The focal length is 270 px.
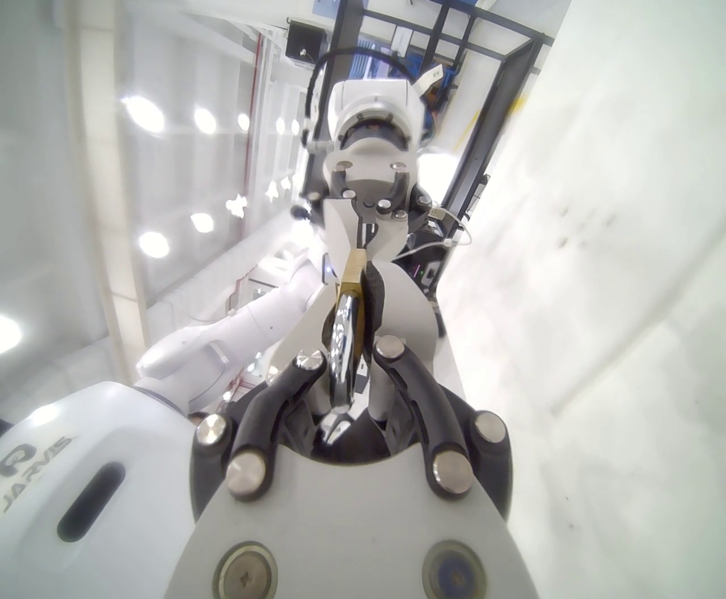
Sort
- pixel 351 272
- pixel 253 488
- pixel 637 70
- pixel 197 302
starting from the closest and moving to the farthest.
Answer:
1. pixel 253 488
2. pixel 351 272
3. pixel 637 70
4. pixel 197 302

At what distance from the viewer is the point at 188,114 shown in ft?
12.015

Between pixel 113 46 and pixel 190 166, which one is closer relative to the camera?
pixel 113 46

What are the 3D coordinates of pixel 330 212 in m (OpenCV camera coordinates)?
(-0.019, -0.049, 0.171)

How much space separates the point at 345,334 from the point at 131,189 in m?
4.483

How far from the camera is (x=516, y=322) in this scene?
0.290 meters

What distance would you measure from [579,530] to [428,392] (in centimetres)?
19.1

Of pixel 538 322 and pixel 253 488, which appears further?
pixel 538 322

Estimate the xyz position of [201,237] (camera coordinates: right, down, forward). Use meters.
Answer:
(-2.770, -0.929, 4.685)

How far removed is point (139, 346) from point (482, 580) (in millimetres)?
5000

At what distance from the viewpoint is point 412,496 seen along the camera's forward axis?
56mm

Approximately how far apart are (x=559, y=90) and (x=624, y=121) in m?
0.160

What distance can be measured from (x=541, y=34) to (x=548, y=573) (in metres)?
1.485

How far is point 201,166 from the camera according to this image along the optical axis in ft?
13.720

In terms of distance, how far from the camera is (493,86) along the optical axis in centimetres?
129.0

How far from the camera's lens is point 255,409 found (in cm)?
6.8

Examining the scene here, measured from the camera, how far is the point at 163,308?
4.201 meters

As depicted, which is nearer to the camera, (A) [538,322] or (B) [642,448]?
(B) [642,448]

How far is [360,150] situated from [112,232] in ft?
14.106

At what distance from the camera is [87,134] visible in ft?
8.912

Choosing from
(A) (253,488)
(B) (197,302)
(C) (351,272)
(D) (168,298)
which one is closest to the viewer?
(A) (253,488)

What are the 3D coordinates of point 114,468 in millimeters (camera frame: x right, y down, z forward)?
(-234, 168, 241)

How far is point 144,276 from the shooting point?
3.852 m
